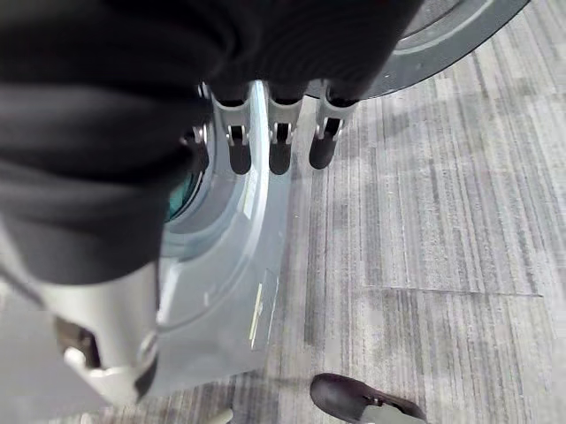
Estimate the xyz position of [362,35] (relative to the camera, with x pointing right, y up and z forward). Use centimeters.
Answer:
(2.0, 4.6, 6.6)

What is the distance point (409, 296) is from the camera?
1.724 feet

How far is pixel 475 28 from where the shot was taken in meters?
0.386

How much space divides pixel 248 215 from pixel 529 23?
0.847 m

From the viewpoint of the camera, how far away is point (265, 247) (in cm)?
54.5

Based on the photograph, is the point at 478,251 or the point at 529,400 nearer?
the point at 529,400

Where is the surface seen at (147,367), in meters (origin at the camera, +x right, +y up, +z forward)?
(-0.042, -0.046, 0.091)

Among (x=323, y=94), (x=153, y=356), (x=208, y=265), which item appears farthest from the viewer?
(x=208, y=265)

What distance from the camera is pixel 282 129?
0.159 m

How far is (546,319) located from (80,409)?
632 millimetres

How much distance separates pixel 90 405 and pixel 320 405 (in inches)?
16.45

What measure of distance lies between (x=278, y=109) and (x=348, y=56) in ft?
0.257

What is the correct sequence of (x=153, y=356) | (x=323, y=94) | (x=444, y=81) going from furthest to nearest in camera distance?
(x=444, y=81)
(x=323, y=94)
(x=153, y=356)

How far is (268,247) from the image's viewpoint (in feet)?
1.826

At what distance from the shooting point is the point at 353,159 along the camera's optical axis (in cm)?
67.1

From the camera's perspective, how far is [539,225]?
0.500 m

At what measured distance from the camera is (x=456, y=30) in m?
0.390

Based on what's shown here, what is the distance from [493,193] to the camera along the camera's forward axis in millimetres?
545

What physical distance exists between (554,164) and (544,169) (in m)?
0.020

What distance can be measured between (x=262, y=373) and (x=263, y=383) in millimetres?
19

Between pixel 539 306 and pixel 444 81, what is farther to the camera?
pixel 444 81

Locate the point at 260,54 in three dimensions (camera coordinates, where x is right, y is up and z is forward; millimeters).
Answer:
(-4, 41, 65)

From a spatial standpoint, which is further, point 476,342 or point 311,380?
point 311,380
